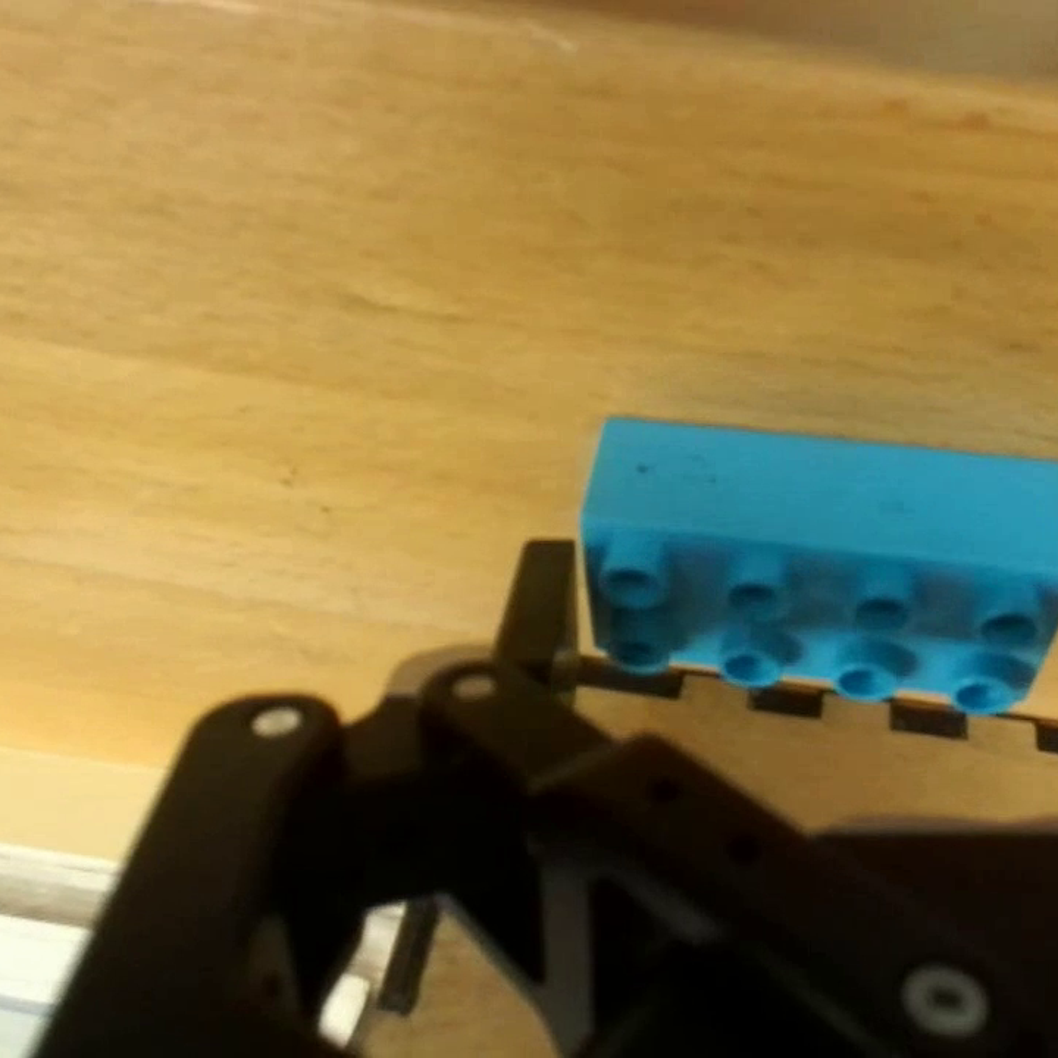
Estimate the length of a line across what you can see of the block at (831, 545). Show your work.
Real size ≈ 3.5 cm
Endpoints: (817, 681), (843, 440)
Size in the image = √((843 − 817)² + (681 − 440)²) = 242 px
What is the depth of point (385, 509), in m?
0.174
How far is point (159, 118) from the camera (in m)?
0.124
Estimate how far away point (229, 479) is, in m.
0.175
